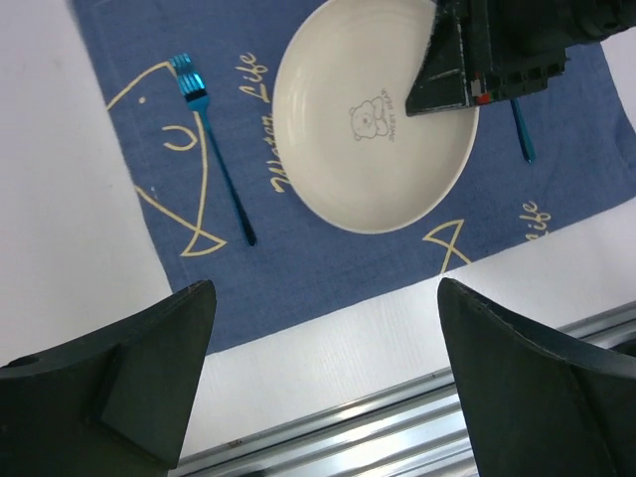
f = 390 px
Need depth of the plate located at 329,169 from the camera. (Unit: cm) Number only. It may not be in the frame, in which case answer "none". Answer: 37.9
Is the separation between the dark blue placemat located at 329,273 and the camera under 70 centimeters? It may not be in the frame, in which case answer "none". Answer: yes
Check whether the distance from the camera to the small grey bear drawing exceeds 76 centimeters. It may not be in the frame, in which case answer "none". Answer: no
